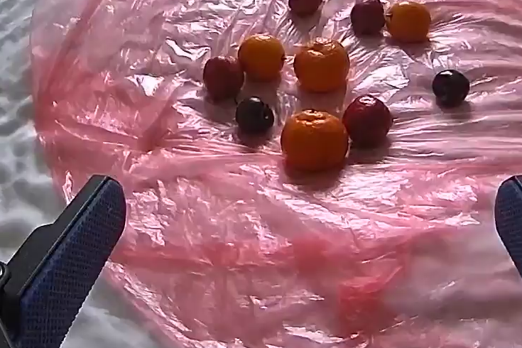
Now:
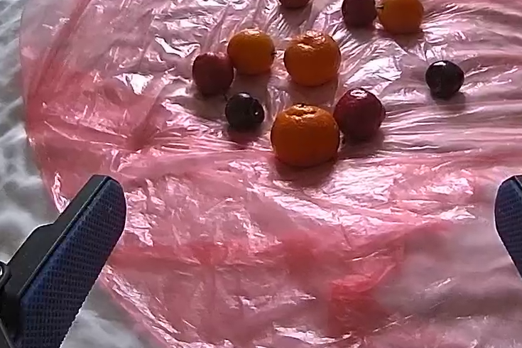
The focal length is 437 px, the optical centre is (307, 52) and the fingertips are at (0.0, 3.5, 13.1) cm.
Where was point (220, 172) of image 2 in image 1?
[231, 175]
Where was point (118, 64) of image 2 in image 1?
[129, 66]
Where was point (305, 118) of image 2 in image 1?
[315, 124]
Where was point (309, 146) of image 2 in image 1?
[318, 151]
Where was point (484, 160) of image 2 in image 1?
[488, 168]
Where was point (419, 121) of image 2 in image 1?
[425, 129]
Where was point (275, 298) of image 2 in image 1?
[286, 298]
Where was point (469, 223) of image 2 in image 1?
[474, 228]
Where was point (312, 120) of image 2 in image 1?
[322, 125]
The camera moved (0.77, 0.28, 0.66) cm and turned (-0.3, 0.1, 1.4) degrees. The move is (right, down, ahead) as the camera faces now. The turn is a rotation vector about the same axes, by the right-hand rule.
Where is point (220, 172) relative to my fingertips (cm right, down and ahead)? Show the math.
In image 1: (231, 175)
Lens distortion: too large to triangulate
Depth ~ 26.7 cm
Right of the camera ~ -5.5 cm
Down from the camera ~ 7.7 cm
Offset = (right, down, depth) - fingertips = (-5.5, 7.7, 26.7) - (0.0, 3.5, 13.1) = (-5.5, 4.2, 13.6) cm
Is that point where the fingertips would close? no
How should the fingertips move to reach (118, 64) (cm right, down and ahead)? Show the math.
In image 1: (129, 66)
Lens distortion: too large to triangulate
Depth ~ 34.7 cm
Right of the camera ~ -16.0 cm
Down from the camera ~ 1.1 cm
Offset = (right, down, depth) - fingertips = (-16.0, 1.1, 34.7) - (0.0, 3.5, 13.1) = (-16.0, -2.4, 21.6) cm
Is that point where the fingertips would close? no
